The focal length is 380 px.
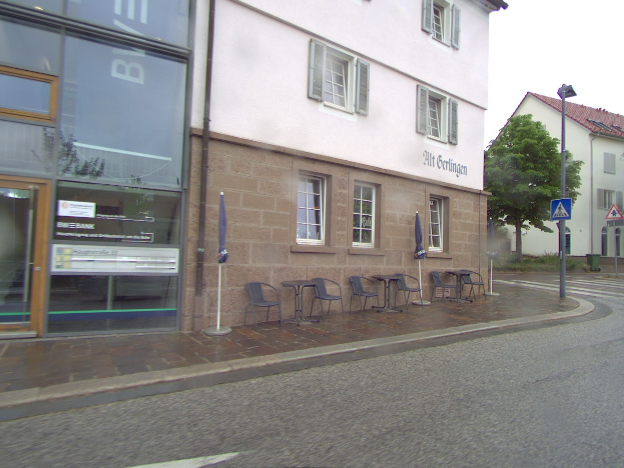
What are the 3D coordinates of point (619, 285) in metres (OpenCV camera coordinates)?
(11.07, 1.79, 13.89)

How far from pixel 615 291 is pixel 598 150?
26.5m

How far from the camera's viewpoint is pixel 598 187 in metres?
32.5

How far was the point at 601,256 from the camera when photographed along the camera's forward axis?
106 ft

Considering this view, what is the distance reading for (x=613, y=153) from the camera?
1321 inches

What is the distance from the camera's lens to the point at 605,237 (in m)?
32.8

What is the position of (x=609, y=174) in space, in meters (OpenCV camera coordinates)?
(25.60, -4.89, 33.28)

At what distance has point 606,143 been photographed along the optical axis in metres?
33.2

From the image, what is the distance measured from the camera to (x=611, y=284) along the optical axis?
14.0m

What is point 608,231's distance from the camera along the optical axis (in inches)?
1299

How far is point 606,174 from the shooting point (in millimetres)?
33066

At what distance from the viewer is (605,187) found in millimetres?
33301

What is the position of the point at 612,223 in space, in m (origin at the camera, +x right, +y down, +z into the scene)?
(25.79, -0.87, 33.19)
